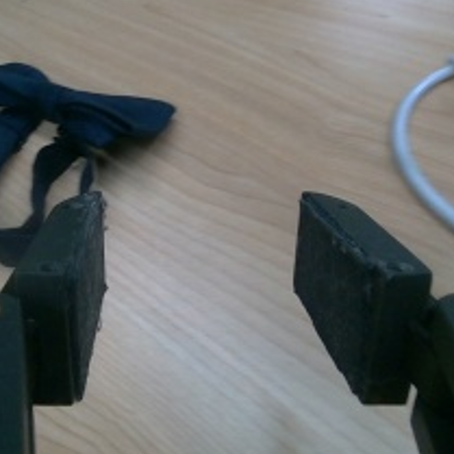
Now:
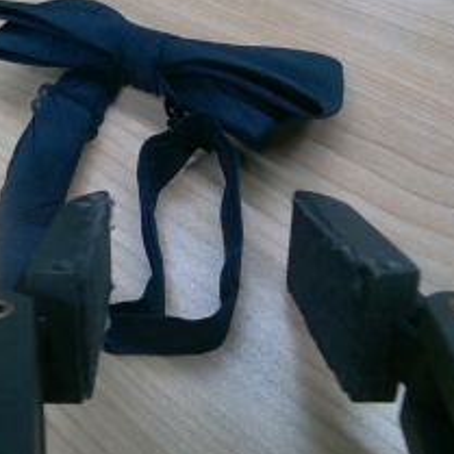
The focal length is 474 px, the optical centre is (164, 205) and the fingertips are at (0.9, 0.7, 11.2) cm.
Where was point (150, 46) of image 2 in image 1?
[52, 94]
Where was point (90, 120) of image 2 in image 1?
[16, 139]
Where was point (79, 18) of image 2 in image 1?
[12, 76]
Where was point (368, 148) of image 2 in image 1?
[180, 156]
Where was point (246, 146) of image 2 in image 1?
[107, 154]
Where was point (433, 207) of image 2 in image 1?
[209, 189]
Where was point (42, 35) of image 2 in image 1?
out of view
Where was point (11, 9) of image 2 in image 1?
out of view
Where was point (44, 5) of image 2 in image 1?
out of view
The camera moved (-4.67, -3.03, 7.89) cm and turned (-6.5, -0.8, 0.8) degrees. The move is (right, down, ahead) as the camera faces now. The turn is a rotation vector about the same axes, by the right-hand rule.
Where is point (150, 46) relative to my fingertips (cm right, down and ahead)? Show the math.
Same point in image 1: (52, 94)
Lens distortion: small
Without the rotation = (52, 94) rotated by (6.5, 0.8, -0.8) degrees = (53, 38)
Shift in x = 53 - 150 = -97 px
Pixels from centre = 53 - 164 = -111 px
Depth = (focal length * move right - pixels from centre * move ahead) / shift = (474 * (-4.67) - (-111) * 7.89) / (-97) = (-2213.58 - (-875.79)) / (-97) = -1337.79 / (-97) = 13.8 cm
Right of the camera = (x - centre x) * depth / focal length = (150 - 164) * 13.8 / 474 = -0.4 cm
Down from the camera = (y - centre y) * depth / focal length = (46 - 205) * 13.8 / 474 = -4.6 cm
Offset = (right, down, depth) - fingertips = (-0.4, -4.6, 13.8) - (0.9, 0.7, 11.2) = (-1.3, -5.3, 2.6) cm
Would closing now pinch that exact spot? no
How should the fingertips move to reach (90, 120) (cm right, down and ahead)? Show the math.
Same point in image 1: (16, 139)
Lens distortion: small
Without the rotation = (16, 139) rotated by (6.5, 0.8, -0.8) degrees = (19, 86)
Shift in x = 19 - 90 = -71 px
Pixels from centre = 19 - 164 = -145 px
Depth = (focal length * move right - pixels from centre * move ahead) / shift = (474 * (-4.67) - (-145) * 7.89) / (-71) = (-2213.58 - (-1144.05)) / (-71) = -1069.53 / (-71) = 15.1 cm
Right of the camera = (x - centre x) * depth / focal length = (90 - 164) * 15.1 / 474 = -2.4 cm
Down from the camera = (y - centre y) * depth / focal length = (120 - 205) * 15.1 / 474 = -2.7 cm
Offset = (right, down, depth) - fingertips = (-2.4, -2.7, 15.1) - (0.9, 0.7, 11.2) = (-3.3, -3.4, 3.9) cm
Would closing now pinch that exact spot? no
